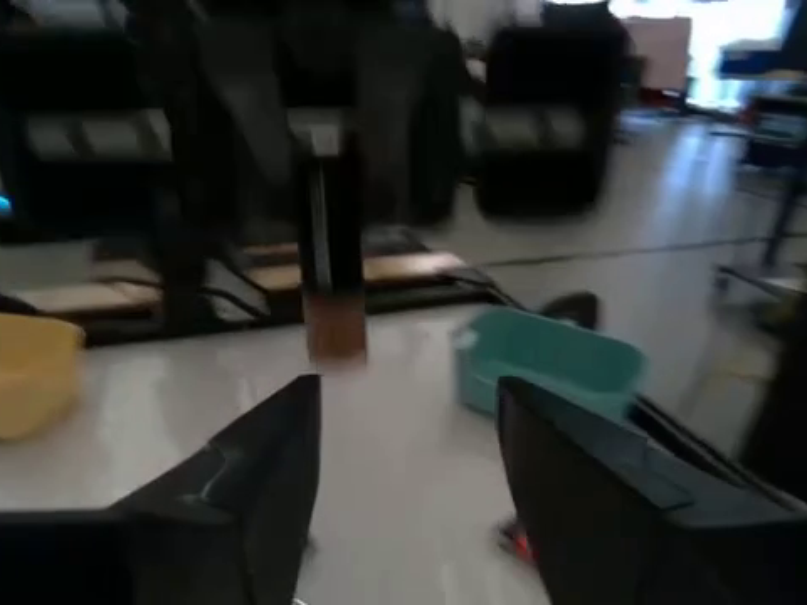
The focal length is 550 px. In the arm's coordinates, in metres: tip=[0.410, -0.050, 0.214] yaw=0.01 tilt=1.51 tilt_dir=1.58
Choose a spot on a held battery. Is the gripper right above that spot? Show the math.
Held battery: pixel (335, 286)
Going straight down, the gripper lands: below the picture
Error right in the picture ≈ -0.015 m
Error up in the picture ≈ 0.006 m
Picture right, in the arm's axes = (cos(yaw), sin(yaw)) = (cos(0.01), sin(0.01)) = (1.000, 0.010)
Picture up, in the arm's axes = (-sin(yaw), cos(yaw)) = (-0.010, 1.000)
Move = error right × picture right + error up × picture up = -0.015 × (1.000, 0.010) + 0.006 × (-0.010, 1.000) = (-0.015, 0.006) m
Target = tip + move = (0.410, -0.050) + (-0.015, 0.006) = (0.395, -0.044) m
Length of the move = √((-0.015)² + 0.006²) = 0.016 m
Lined up (within 0.02 m)? 0.016 < 0.02, so yes
